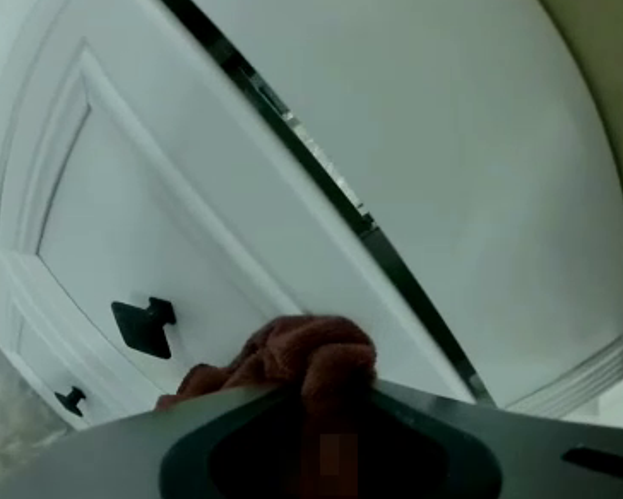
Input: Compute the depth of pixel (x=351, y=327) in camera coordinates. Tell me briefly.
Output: In camera coordinates, pixel (x=351, y=327) has a depth of 3.7 inches.
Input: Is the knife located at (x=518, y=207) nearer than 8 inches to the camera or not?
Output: I don't see a knife.
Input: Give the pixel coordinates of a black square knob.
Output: (x=146, y=325)
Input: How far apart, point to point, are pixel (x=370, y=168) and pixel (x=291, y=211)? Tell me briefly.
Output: Going straight from pixel (x=370, y=168) to pixel (x=291, y=211) covers 1.1 inches.
